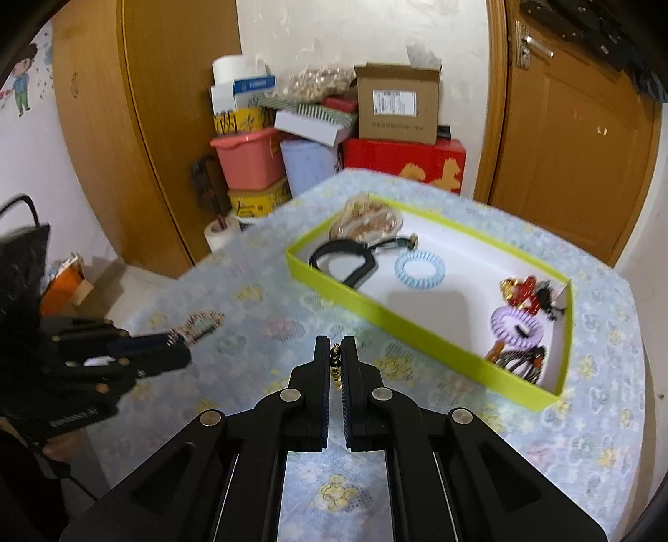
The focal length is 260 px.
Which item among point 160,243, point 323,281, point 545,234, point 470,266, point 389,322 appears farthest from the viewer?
point 160,243

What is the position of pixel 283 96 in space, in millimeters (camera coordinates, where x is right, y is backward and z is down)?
(-147, -605, -538)

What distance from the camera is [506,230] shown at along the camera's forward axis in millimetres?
306

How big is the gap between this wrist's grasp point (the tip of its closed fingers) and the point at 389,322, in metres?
0.08

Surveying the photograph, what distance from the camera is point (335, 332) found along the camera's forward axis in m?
0.22

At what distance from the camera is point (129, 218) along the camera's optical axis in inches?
30.71

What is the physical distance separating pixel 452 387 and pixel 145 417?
26.4cm

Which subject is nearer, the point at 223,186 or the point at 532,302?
the point at 532,302

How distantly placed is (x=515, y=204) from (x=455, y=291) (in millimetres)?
867

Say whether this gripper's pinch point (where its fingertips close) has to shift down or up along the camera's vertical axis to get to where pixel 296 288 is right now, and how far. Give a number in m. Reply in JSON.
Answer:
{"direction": "up", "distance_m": 0.028}

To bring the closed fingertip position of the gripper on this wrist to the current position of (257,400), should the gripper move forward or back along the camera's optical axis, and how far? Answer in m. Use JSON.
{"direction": "forward", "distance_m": 0.047}

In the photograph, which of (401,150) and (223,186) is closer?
(401,150)

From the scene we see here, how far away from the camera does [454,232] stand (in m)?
0.27

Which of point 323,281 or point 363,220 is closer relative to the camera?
point 323,281

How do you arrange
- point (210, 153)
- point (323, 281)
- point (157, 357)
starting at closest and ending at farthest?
point (157, 357), point (323, 281), point (210, 153)

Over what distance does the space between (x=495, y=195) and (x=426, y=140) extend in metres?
0.38

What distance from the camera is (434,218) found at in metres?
0.28

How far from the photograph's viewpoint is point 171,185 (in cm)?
65.9

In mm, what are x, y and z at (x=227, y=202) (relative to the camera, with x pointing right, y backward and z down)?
(-402, -889, -294)

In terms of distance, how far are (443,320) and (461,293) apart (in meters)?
0.04

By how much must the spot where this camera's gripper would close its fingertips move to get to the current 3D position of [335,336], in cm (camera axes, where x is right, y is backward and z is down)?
(0.0, -8.6, 1.2)

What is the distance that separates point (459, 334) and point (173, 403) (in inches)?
10.13

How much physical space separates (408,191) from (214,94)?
0.75m

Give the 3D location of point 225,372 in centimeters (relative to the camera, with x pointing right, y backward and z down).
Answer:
(-9.1, -19.4, 7.9)

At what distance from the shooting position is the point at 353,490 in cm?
12.5

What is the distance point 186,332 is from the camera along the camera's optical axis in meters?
0.16

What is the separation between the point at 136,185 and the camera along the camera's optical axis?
2.034ft
